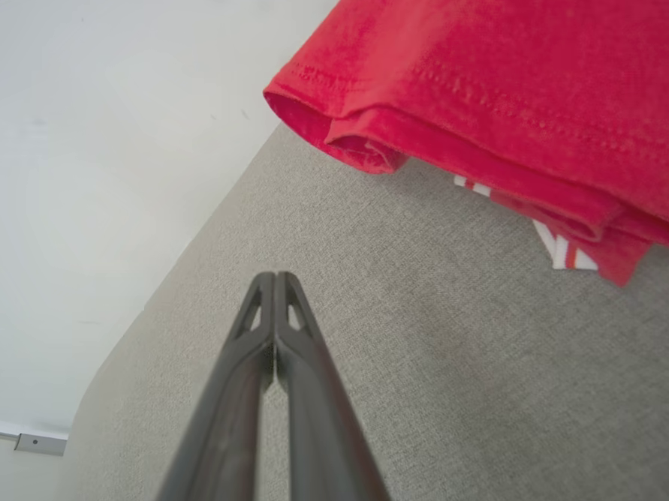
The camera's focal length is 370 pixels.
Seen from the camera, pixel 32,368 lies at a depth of 781 mm.
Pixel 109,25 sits 431 mm from the camera.
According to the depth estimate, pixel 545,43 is 111 mm from the camera.
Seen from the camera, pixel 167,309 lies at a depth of 402 mm.
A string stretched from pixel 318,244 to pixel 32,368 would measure 930 mm.
